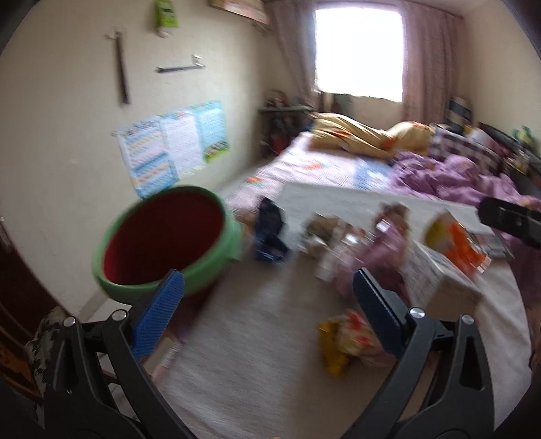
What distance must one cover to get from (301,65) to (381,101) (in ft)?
3.754

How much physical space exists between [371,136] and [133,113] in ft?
5.779

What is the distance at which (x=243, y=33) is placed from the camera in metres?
1.798

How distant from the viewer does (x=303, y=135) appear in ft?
6.639

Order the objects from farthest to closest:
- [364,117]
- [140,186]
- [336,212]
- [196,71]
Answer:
[364,117] > [196,71] > [140,186] > [336,212]

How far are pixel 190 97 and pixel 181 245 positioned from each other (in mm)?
1598

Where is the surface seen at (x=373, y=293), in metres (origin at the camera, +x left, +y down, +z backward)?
(-0.047, 0.038, -0.081)

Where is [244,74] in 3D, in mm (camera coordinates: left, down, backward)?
(295, -1623, -2062)

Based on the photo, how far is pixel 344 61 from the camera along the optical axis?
6.665 feet

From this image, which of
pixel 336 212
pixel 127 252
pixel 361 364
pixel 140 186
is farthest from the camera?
pixel 140 186

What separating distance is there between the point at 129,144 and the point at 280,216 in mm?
1300

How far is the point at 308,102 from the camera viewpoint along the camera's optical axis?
249.1cm

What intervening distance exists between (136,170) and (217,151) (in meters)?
0.922

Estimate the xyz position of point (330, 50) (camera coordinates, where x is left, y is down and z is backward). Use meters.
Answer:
(-0.793, -2.083, -2.006)

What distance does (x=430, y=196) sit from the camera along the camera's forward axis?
0.873 metres

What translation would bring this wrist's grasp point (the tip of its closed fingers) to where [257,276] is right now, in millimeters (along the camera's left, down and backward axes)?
(15, 52, -134)

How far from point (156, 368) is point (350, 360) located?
0.725ft

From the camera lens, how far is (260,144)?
2.747m

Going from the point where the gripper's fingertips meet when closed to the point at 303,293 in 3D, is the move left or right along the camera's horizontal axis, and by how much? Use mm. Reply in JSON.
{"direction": "right", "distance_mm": 41}

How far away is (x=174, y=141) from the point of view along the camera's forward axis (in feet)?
4.752

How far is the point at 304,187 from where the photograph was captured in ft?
1.458

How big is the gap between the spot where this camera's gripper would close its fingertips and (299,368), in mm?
126

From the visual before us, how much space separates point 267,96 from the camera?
8.609 ft

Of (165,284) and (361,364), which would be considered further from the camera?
(361,364)

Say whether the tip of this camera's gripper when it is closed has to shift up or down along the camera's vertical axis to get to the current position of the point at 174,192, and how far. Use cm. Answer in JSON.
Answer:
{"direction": "up", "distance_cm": 6.7}

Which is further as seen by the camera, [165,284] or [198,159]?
[198,159]
